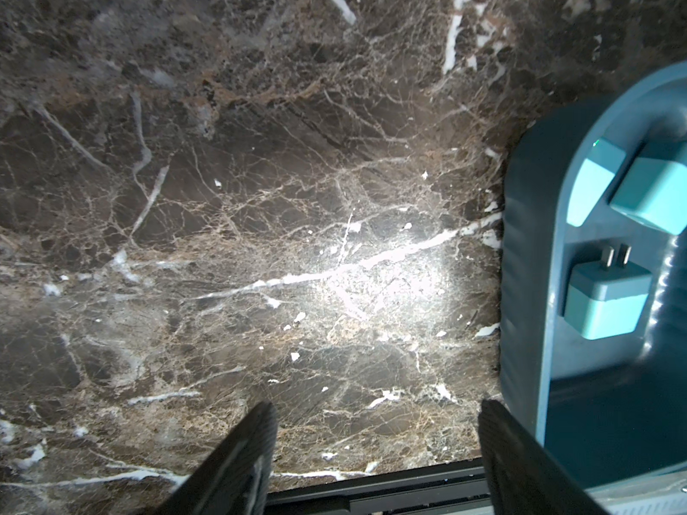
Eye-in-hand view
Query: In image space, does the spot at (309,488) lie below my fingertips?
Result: yes
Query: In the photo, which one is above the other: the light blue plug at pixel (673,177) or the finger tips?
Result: the light blue plug at pixel (673,177)
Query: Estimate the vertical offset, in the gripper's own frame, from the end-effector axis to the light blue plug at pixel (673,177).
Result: up 4.8 centimeters
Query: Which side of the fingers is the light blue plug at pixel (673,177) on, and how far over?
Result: right 17.5 centimeters
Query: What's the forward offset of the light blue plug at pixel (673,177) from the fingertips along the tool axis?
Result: 10.7 centimeters
